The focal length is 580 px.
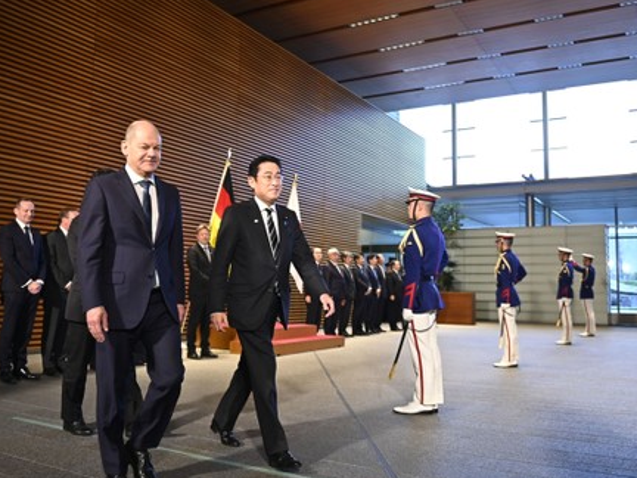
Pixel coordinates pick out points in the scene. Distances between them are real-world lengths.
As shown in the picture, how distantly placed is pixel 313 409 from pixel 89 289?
2.45 meters

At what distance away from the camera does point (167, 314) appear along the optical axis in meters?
2.57

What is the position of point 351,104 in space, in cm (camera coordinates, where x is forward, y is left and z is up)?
(1541, -89, 362)

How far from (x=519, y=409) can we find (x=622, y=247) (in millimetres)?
15121

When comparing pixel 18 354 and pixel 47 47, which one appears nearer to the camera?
pixel 18 354

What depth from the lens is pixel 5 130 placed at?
6.90 meters

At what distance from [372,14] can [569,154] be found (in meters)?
9.42

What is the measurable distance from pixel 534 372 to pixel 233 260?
4860 mm

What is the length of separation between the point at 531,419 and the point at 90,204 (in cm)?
332

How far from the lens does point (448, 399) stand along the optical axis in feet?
16.2

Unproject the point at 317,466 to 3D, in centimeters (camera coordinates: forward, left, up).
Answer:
(291, 0, -114)

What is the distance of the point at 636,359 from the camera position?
8.24 metres

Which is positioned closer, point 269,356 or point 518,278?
point 269,356

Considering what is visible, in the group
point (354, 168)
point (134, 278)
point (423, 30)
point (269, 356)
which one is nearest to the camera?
point (134, 278)

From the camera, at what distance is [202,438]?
3.44m

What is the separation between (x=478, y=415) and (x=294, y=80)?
997cm

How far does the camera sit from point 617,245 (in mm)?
17534

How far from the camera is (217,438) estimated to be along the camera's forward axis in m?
3.44

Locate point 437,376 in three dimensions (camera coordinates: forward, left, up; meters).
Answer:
(4.32, -0.88, -1.03)

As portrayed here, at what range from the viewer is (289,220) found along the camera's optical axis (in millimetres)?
3241

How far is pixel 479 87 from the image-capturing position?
16.1 meters

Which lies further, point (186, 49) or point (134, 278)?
point (186, 49)

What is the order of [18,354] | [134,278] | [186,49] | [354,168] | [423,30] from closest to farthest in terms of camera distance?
[134,278], [18,354], [186,49], [423,30], [354,168]
